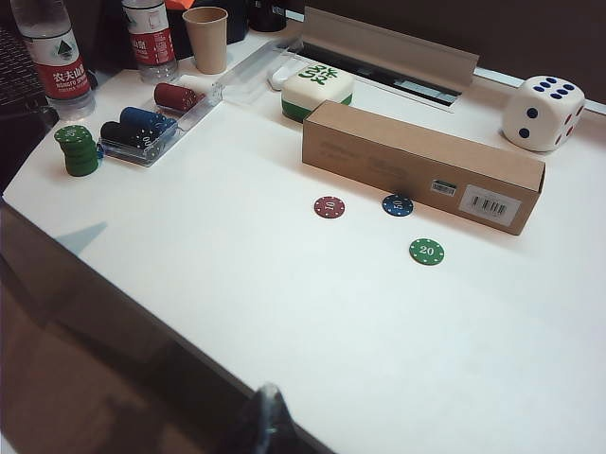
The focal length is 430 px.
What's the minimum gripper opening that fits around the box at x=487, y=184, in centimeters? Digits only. 8.9
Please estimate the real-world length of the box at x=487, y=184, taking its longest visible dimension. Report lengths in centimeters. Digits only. 28.9
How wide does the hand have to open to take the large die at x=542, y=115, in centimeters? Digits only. 10.0
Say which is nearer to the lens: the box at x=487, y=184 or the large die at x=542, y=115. box
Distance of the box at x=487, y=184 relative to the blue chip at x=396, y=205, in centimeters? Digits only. 10.8
